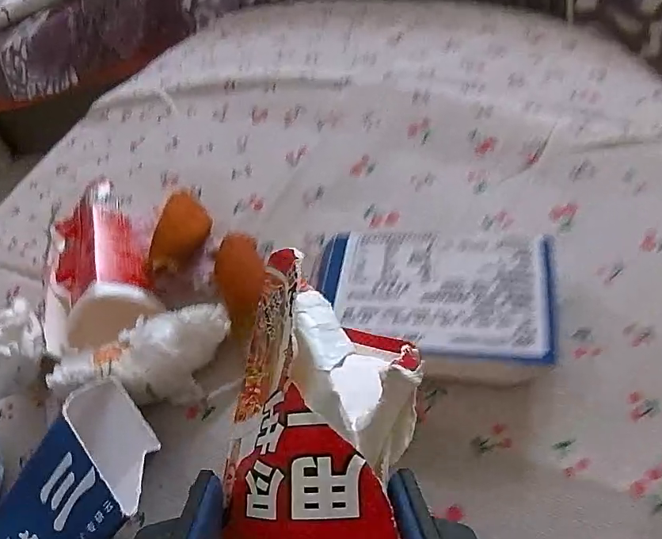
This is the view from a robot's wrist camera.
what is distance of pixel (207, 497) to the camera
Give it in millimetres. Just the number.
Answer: 96
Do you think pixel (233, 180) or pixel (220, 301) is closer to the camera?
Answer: pixel (220, 301)
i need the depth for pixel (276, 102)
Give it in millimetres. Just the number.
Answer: 326
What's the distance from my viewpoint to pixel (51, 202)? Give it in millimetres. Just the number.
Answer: 350
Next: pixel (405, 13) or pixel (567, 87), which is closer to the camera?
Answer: pixel (567, 87)
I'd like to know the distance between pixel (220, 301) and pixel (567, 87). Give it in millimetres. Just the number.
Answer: 247
